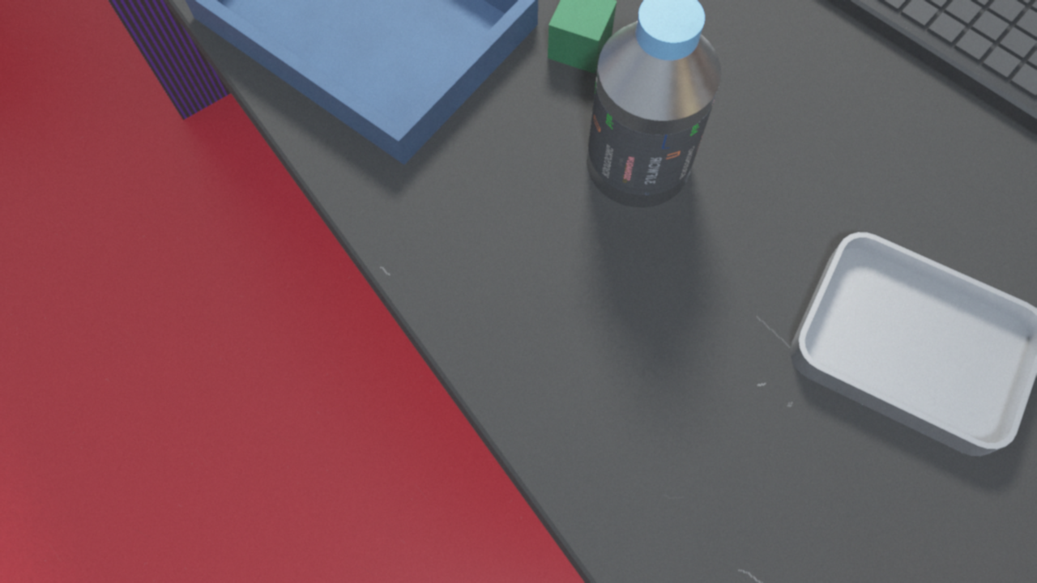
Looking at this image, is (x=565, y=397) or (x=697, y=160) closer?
(x=565, y=397)

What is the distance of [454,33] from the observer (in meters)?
0.561

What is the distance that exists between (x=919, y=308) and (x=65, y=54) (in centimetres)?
163.7

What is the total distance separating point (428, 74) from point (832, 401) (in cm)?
30.2

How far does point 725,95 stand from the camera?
0.545 metres

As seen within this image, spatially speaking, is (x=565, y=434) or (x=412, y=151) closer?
(x=565, y=434)

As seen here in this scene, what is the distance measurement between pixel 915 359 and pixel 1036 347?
0.198 ft

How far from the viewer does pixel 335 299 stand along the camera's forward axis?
146.0cm

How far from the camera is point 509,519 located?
1.322 metres

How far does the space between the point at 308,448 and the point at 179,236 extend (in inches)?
17.39

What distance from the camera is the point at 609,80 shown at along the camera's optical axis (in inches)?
17.22

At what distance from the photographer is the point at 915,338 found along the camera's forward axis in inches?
18.91

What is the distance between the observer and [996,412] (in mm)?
465

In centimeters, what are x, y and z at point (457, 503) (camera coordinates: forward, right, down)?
(133.2, -9.1, 31.6)

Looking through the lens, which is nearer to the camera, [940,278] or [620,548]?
[620,548]

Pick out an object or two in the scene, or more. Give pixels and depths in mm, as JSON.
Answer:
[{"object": "block", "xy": [580, 31], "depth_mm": 525}]

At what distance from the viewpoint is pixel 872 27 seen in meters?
0.561

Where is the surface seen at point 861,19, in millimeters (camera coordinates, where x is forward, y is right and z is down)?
(563, 216, -171)
